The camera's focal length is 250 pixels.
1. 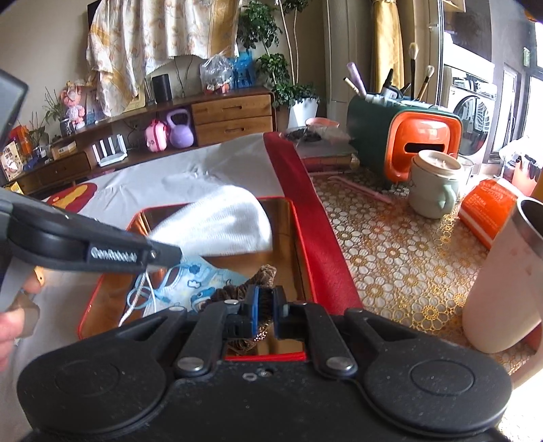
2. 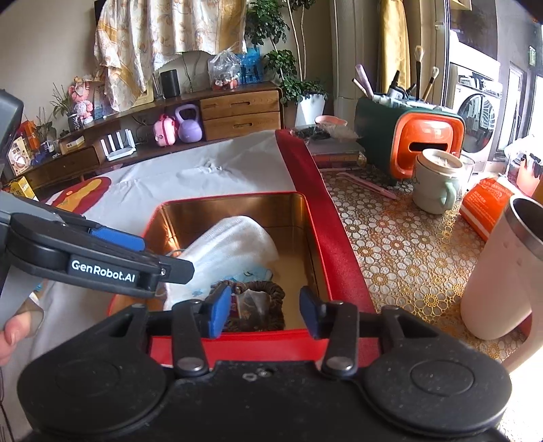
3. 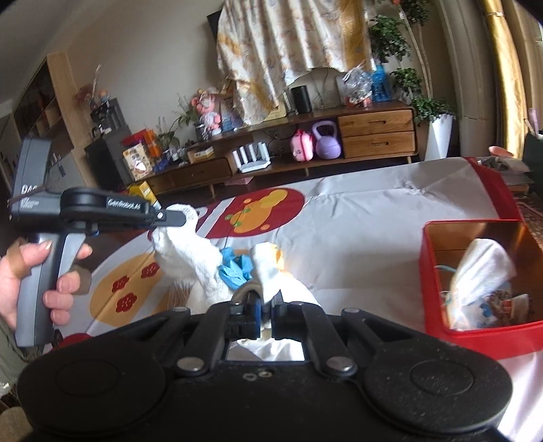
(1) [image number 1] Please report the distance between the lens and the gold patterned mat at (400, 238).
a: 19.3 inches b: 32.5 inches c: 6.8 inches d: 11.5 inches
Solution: d
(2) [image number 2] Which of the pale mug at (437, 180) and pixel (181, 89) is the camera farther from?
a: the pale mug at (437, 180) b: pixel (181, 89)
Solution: b
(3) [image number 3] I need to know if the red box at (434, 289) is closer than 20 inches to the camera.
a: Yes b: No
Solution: a
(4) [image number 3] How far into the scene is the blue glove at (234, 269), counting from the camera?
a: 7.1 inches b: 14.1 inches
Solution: b
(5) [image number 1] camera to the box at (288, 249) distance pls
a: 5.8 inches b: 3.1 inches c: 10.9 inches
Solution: c
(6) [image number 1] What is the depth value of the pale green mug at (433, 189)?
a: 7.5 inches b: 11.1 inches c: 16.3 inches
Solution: b
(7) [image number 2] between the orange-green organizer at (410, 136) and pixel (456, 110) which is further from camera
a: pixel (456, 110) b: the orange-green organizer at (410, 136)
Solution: a
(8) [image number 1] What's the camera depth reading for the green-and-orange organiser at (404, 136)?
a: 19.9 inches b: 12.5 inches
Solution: b
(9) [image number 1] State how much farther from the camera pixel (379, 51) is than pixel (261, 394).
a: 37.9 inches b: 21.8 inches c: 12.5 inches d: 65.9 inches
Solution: a
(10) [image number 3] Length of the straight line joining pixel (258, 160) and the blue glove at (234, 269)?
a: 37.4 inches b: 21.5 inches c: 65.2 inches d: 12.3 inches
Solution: c
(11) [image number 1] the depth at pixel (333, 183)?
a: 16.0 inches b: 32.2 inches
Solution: a
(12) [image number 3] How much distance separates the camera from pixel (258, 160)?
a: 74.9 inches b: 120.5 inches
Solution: a
